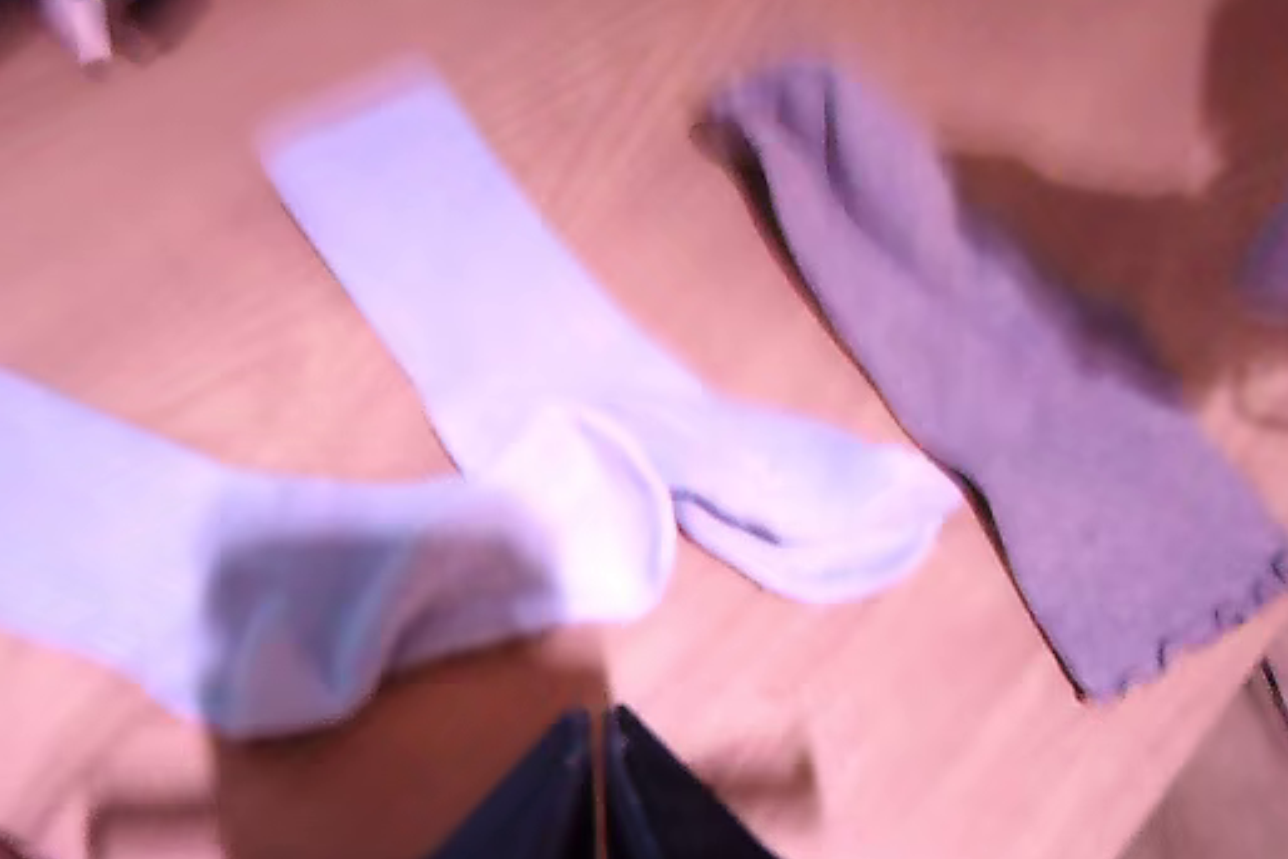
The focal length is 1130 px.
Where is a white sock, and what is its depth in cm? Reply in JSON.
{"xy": [259, 597], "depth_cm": 32.5}
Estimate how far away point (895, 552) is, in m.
0.33
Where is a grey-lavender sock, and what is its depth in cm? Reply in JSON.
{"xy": [1138, 544], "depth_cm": 34.4}
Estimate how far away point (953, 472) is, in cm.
35.6
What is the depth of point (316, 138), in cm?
36.8
